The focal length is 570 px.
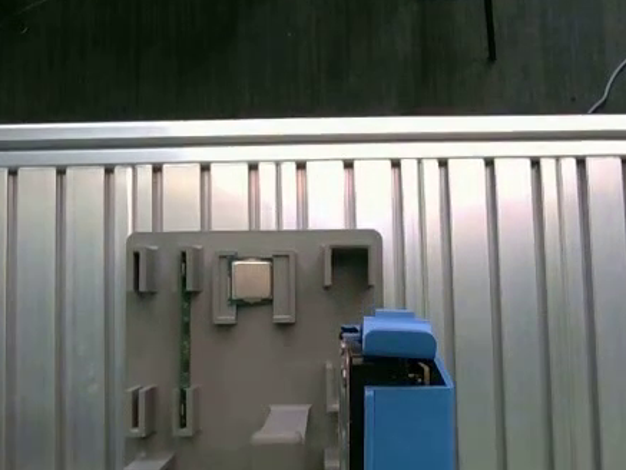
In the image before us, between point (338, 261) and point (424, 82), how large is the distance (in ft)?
3.180

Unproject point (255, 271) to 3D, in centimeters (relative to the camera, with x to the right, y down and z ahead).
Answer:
(-4.4, 2.9, 44.9)

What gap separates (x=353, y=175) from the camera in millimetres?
479

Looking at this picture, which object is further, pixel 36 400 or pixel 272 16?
pixel 272 16

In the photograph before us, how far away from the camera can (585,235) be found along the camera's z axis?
0.463 metres

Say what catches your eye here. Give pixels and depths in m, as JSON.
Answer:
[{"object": "blue bracket", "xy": [403, 426], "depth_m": 0.120}, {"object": "grey fixture plate", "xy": [252, 367], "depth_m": 0.448}]

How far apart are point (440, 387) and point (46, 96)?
141.6 cm

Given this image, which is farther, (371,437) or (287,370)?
(287,370)

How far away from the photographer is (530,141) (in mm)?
475

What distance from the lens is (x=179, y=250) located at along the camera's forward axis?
44.1cm

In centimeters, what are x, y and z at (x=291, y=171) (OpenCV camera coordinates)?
(-1.7, -5.2, 47.6)

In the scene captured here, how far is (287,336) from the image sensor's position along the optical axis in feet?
1.478

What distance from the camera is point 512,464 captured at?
43.8cm

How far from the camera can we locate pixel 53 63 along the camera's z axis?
135.2cm

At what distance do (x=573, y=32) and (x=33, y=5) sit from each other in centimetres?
126.0

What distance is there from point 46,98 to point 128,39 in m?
0.227

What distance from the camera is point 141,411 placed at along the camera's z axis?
42.6cm

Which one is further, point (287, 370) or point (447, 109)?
point (447, 109)
